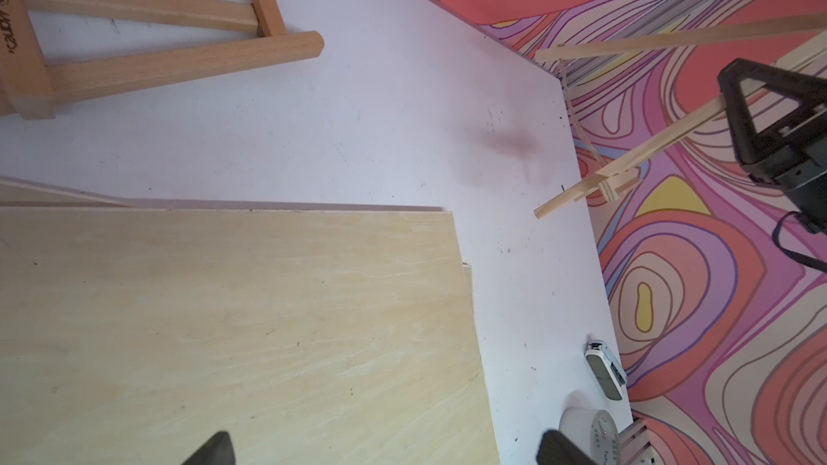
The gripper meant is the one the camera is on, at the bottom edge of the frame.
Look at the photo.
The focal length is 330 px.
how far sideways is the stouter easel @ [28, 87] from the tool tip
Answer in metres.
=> 0.211 meters left or so.
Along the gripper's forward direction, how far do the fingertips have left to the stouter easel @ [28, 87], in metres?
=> The stouter easel @ [28, 87]: 0.157 meters.
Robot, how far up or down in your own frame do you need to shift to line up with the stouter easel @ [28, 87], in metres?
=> Shift 0.085 meters up to line up.
